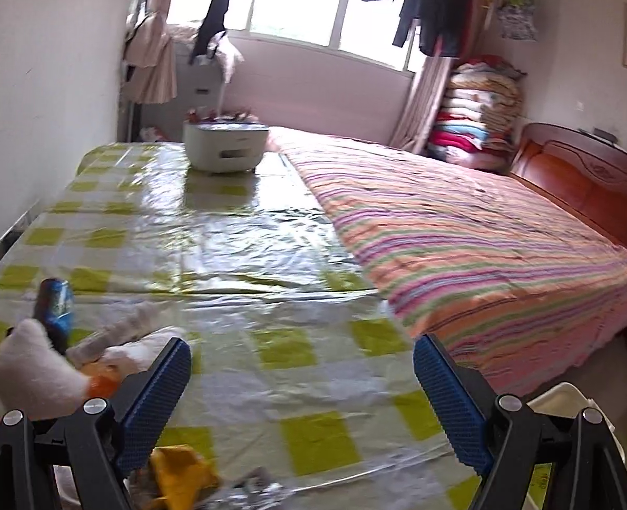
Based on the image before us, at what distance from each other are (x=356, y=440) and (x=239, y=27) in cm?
279.7

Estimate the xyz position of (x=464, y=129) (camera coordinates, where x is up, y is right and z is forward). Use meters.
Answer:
(1.070, 1.310, 2.421)

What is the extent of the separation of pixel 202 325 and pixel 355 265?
0.27 metres

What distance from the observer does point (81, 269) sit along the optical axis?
0.34 m

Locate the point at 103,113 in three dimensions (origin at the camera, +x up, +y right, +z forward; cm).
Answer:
(63.1, -93.6, 112.1)

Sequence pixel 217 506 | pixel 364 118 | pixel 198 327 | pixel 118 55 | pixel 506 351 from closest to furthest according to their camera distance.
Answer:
pixel 217 506, pixel 198 327, pixel 506 351, pixel 118 55, pixel 364 118

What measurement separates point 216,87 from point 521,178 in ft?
7.81

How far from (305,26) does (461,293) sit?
2.69m

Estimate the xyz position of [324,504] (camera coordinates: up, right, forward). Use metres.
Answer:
(-0.181, 0.010, 0.184)

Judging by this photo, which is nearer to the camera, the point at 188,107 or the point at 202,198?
the point at 202,198

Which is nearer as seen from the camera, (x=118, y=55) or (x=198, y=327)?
(x=198, y=327)

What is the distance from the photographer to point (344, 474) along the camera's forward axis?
0.21 metres

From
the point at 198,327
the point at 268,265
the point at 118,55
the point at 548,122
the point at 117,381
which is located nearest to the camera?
the point at 117,381

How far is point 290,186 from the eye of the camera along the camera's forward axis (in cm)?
75.6

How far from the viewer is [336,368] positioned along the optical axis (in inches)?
12.29

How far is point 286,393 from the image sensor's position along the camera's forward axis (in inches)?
10.75

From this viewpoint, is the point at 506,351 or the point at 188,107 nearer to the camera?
the point at 506,351

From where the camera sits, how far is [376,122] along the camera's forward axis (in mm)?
2878

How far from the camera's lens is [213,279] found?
1.300 feet

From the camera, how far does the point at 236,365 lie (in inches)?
11.32

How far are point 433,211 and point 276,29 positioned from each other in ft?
7.62

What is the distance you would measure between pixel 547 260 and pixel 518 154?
6.612 feet

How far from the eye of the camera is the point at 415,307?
462mm
